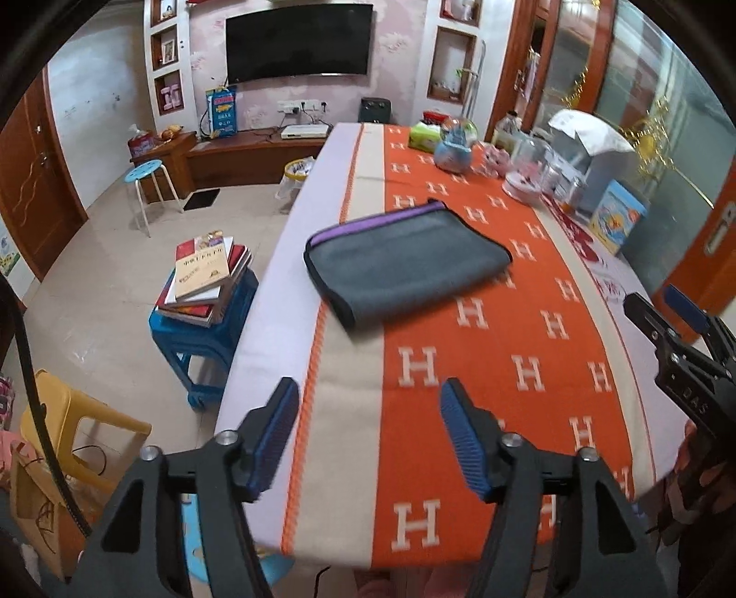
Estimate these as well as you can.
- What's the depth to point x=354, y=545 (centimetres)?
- ~19.2 centimetres.
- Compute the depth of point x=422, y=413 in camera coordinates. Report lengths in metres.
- ~0.280 metres.
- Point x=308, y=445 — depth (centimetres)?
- ~25.1 centimetres.
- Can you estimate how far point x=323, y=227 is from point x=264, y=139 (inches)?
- ~72.6 inches.
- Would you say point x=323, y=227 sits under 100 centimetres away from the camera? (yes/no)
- Yes.
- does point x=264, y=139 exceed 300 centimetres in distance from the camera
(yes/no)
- No.
